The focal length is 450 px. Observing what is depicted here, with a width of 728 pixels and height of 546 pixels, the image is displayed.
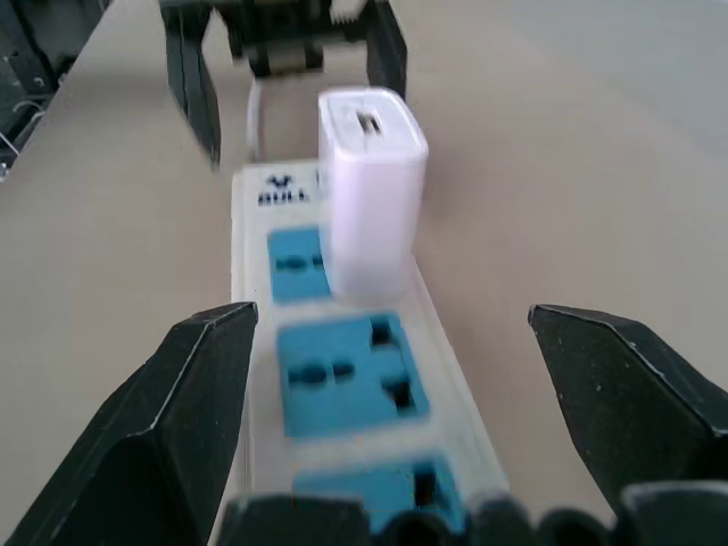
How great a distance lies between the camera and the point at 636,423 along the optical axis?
0.068 m

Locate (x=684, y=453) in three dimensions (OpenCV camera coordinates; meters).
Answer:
(0.045, 0.025, 0.061)

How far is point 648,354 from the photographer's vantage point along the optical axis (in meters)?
0.069

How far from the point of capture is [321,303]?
0.450 feet

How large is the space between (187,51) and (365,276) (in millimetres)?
129

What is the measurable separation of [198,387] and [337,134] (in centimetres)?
7.0

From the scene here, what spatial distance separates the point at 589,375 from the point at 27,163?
0.291 meters

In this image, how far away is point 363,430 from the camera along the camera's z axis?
11.0cm

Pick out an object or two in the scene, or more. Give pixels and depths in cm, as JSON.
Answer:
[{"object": "charger", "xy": [370, 193], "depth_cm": 11.3}]

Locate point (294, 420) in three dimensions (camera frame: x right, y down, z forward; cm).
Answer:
(-1.6, 3.7, 11.1)

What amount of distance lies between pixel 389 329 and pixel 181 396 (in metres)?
0.078

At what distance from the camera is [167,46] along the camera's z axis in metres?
0.185

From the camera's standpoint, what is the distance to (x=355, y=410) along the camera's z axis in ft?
0.373

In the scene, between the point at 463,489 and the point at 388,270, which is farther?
the point at 388,270

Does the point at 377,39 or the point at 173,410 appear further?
the point at 377,39

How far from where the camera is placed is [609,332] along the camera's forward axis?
7.5cm

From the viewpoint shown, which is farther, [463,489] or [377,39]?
[377,39]

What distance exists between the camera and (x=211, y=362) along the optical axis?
73mm
